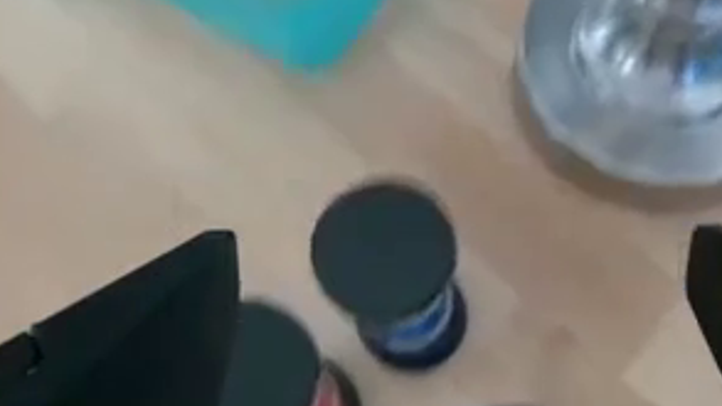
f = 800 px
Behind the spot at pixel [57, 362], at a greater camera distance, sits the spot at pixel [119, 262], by 0.305 m.
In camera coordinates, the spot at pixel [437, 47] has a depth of 0.390 m.
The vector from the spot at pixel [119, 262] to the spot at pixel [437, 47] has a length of 0.181 m.
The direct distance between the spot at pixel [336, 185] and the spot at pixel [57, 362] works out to 0.303 m.
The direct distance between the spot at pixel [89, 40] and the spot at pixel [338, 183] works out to 0.162 m.
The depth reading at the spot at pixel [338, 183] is 0.373 m.
